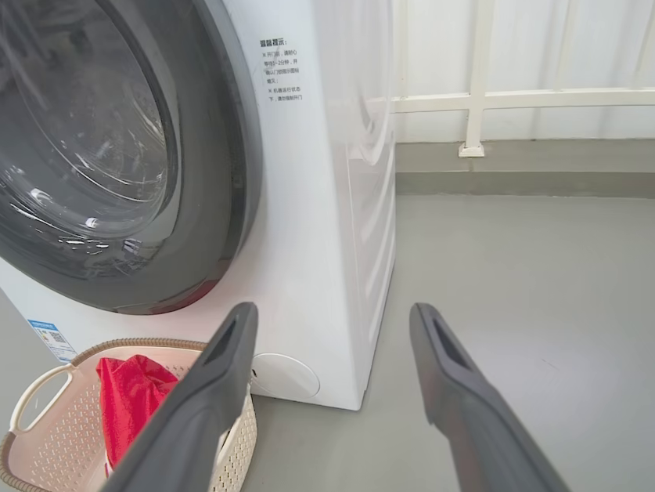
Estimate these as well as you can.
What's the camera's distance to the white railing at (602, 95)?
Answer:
44.6 in
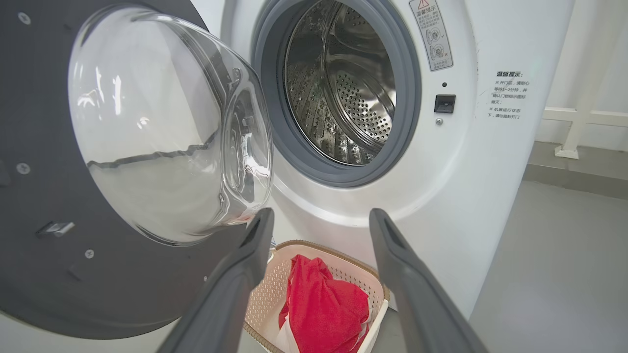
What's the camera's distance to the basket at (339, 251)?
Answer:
22.4 in
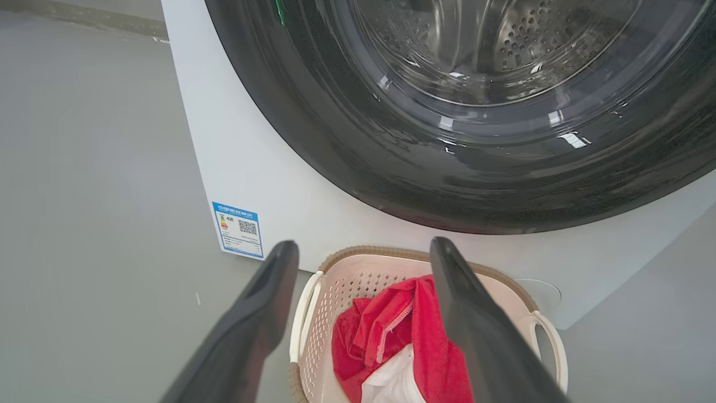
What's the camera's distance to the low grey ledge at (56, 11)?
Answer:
43.3 in
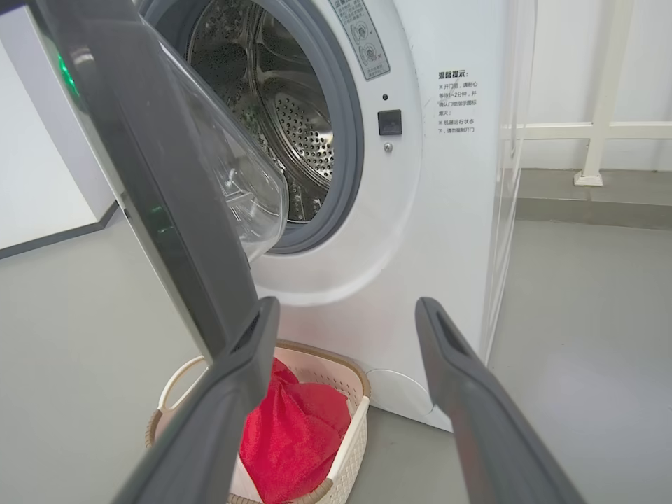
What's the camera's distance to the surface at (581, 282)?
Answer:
32.4 in
